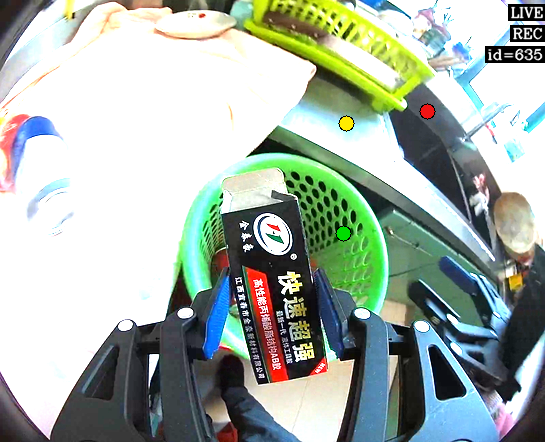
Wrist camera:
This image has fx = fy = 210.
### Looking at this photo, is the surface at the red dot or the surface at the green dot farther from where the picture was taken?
Of the surface at the red dot and the surface at the green dot, the one farther from the camera is the surface at the red dot.

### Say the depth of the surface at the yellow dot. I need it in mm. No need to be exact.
The z-distance from the camera to the surface at the yellow dot is 322 mm.

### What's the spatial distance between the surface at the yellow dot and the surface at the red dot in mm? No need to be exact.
As the crow flies, the surface at the yellow dot to the surface at the red dot is 536 mm.

